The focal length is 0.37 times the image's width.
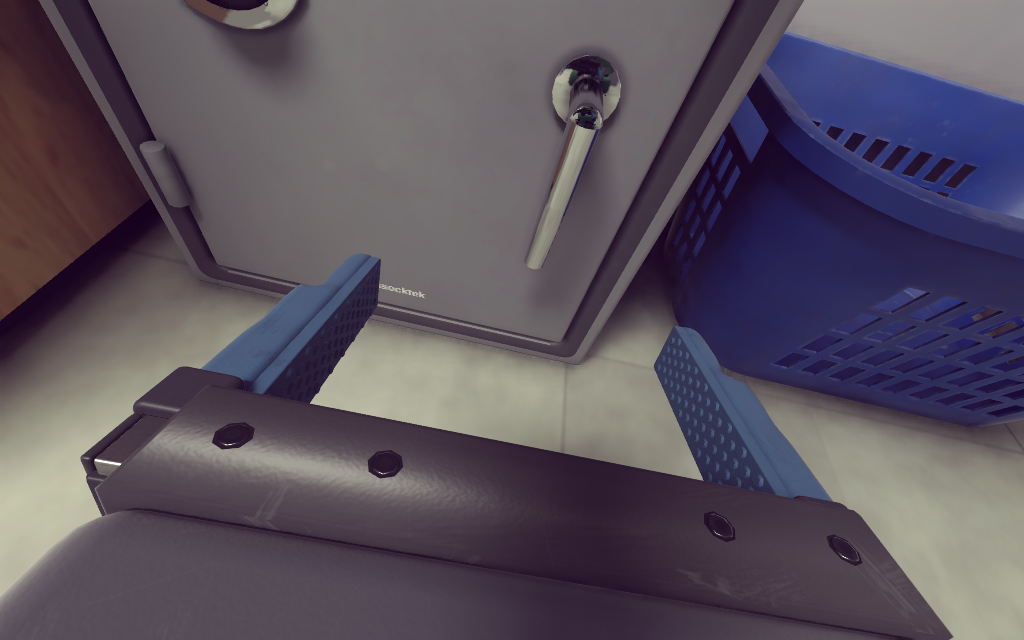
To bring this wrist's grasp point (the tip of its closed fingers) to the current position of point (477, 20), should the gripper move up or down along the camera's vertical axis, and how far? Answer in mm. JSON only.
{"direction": "up", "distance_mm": 162}

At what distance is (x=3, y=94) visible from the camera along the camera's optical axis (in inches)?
11.83

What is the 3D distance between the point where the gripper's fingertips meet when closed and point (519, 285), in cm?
22.2

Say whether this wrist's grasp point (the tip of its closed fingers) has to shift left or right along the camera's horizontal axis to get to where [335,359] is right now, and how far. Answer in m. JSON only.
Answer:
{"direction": "left", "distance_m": 0.056}

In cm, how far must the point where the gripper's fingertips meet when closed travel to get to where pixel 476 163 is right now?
17.5

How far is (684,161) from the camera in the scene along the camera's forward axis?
0.26 metres

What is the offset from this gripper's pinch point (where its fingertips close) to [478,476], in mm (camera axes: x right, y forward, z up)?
(-10, -94, -25)

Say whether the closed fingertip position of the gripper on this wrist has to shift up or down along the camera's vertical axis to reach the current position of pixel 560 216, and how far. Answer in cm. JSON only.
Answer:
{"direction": "up", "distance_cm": 6.2}

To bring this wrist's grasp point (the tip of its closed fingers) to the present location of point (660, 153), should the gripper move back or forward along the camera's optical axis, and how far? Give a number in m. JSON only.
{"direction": "forward", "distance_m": 0.114}

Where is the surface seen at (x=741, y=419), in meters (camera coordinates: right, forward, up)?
(0.062, 0.110, -0.027)

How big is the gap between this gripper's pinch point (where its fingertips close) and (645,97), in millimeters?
173

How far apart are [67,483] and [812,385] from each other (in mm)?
715

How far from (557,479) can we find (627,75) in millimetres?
245

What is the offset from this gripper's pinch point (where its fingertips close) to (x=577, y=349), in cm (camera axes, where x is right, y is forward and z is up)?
(6.4, 27.8, -3.3)

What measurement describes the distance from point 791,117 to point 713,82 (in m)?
0.12

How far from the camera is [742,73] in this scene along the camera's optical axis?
0.734ft

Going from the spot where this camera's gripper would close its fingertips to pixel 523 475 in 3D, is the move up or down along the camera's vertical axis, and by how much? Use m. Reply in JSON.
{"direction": "down", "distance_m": 0.025}

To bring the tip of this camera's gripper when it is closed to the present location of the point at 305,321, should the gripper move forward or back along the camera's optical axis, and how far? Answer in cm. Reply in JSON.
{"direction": "back", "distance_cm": 5.1}

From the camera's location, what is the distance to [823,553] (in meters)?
0.06

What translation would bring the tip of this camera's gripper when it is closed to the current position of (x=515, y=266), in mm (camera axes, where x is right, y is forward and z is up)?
(-2, 203, 45)
